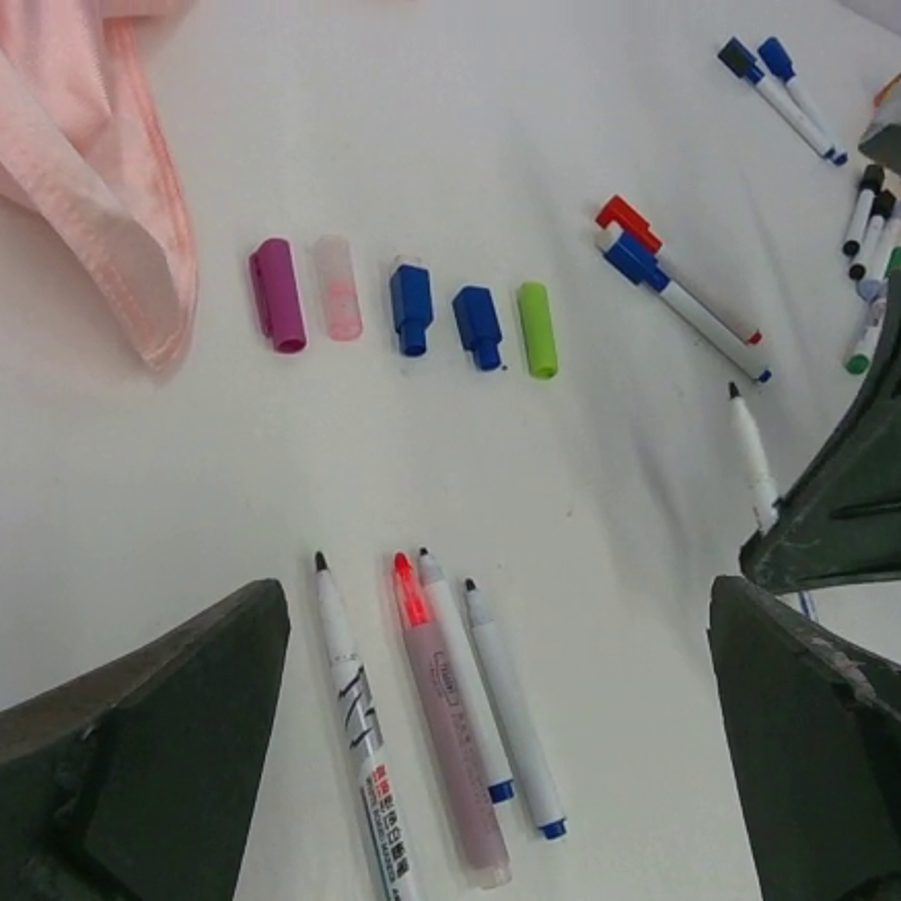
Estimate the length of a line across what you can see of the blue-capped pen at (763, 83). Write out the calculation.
Physical size: about 10.5 cm
Edge pixels: (725, 45), (834, 154)
Size in pixels = sqrt((834 - 725)^2 + (154 - 45)^2) = 154 px
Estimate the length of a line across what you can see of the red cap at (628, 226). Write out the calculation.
Physical size: about 3.3 cm
Edge pixels: (606, 207), (656, 252)
Size in pixels = sqrt((656 - 606)^2 + (252 - 207)^2) = 67 px
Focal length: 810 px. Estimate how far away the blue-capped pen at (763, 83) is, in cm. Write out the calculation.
Distance = focal length * physical size / size in pixels = 810 * 10.5 / 154 = 55.2 cm
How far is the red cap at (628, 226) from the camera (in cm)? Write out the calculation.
Distance = focal length * physical size / size in pixels = 810 * 3.3 / 67 = 39.9 cm
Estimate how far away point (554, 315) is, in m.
0.355
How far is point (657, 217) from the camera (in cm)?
42.4
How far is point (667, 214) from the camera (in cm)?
42.9
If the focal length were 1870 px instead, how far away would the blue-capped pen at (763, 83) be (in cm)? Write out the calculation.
Distance = focal length * physical size / size in pixels = 1870 * 10.5 / 154 = 127.5 cm
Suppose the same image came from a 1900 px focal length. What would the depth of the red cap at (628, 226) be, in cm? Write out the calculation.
Distance = focal length * physical size / size in pixels = 1900 * 3.3 / 67 = 93.6 cm
